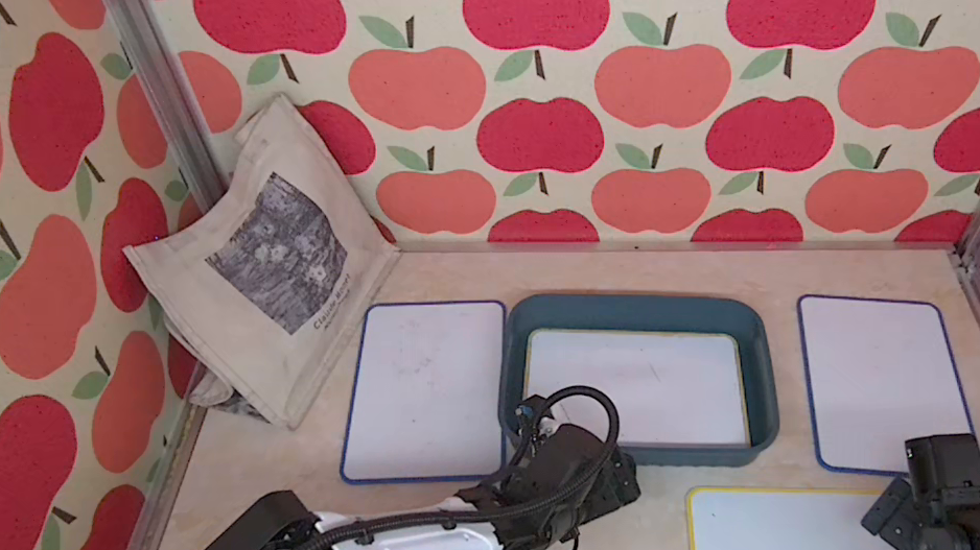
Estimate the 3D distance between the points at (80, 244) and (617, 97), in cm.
69.9
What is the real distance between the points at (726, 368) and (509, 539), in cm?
51.5
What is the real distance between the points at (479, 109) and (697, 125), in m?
0.32
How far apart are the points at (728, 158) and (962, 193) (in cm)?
38.2
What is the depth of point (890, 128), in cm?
110.9
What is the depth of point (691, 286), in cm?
117.9
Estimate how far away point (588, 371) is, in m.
1.07
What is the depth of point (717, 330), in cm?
111.0
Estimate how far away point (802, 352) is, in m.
1.10
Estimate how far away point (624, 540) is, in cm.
92.2
